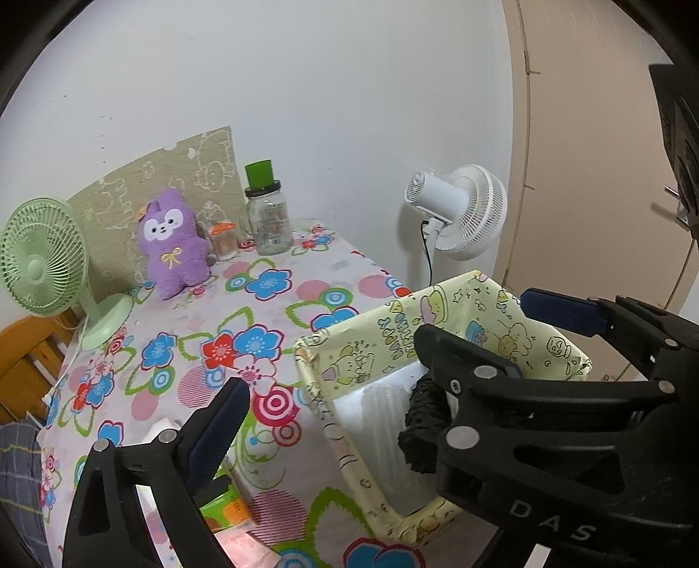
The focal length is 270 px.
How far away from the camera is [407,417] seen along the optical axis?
20.3cm

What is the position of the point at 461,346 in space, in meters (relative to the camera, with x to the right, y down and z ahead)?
(0.038, 0.014, 0.089)

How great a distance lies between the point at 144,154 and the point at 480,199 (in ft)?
2.648

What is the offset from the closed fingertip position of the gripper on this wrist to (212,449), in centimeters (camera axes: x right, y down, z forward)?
(-4.8, 1.5, -5.7)

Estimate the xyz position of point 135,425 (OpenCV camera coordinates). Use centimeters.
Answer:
(-27.6, 15.3, 23.2)

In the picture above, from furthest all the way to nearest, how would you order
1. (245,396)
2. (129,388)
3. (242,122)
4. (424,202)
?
(424,202) → (242,122) → (129,388) → (245,396)

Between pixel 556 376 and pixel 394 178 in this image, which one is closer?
pixel 556 376

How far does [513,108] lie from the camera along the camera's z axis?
731 millimetres

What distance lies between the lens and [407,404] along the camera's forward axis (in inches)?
9.52

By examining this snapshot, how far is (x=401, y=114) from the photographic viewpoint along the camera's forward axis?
2.022 ft

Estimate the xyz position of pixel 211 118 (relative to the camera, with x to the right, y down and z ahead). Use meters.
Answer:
(-0.303, -0.403, 0.414)

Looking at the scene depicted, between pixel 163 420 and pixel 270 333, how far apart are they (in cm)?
18.2

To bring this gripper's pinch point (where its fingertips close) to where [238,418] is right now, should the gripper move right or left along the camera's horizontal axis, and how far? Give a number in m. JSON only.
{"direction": "left", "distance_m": 0.046}

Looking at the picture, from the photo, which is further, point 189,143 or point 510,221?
point 510,221

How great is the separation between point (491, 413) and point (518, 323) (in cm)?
19.0

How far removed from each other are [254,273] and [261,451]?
0.337m

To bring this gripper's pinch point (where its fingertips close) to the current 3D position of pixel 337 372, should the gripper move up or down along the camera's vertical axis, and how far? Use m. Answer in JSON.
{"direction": "down", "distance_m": 0.022}

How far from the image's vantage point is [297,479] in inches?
7.89

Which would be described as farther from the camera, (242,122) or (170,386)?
(242,122)

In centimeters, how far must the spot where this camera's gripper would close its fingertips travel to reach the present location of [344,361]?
9.4

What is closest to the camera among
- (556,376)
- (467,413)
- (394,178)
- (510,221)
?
(467,413)

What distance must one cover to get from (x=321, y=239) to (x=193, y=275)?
0.276 meters

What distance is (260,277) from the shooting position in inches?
18.19

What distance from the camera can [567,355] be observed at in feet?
0.546

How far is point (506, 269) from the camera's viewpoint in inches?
45.48

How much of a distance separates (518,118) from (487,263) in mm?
720

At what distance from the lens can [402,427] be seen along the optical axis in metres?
0.225
